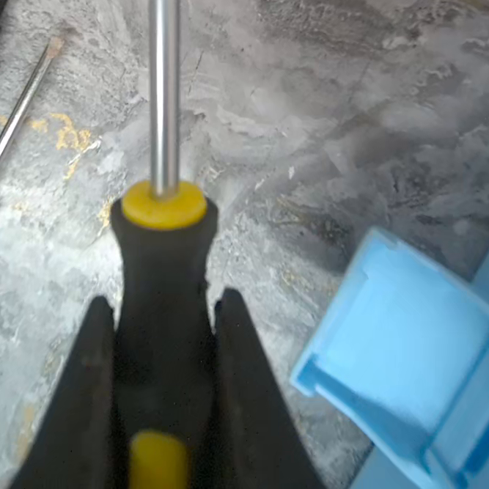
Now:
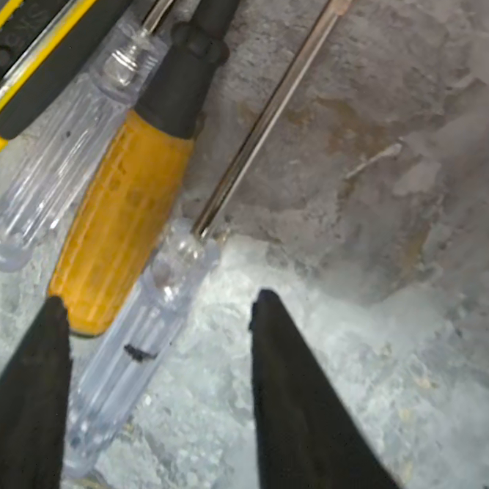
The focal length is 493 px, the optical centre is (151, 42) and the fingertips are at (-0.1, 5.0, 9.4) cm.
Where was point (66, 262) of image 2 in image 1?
out of view
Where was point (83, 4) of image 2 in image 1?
out of view
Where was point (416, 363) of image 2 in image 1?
[113, 284]
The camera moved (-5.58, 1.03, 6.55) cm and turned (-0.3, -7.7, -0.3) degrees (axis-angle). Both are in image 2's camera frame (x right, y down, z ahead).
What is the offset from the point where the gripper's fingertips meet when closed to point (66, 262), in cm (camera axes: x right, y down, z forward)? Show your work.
Same point in image 1: out of view, so can't triangulate
Depth ≈ 12.5 cm
Right of the camera ≈ -2.1 cm
Down from the camera ≈ 5.2 cm
Offset = (right, down, depth) − fingertips = (-2.1, 5.2, 12.5) − (-0.1, 5.0, 9.4) = (-2.0, 0.2, 3.1) cm
Between the fingers? no
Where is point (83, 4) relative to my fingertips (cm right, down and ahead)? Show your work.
Same point in image 1: out of view, so can't triangulate
Depth ≈ 12.7 cm
Right of the camera = (x − centre x) × depth / focal length = (83 − 151) × 12.7 / 493 = -1.8 cm
Down from the camera = (y − centre y) × depth / focal length = (4 − 42) × 12.7 / 493 = -1.0 cm
Offset = (right, down, depth) − fingertips = (-1.8, -1.0, 12.7) − (-0.1, 5.0, 9.4) = (-1.7, -6.0, 3.3) cm
Between the fingers? no
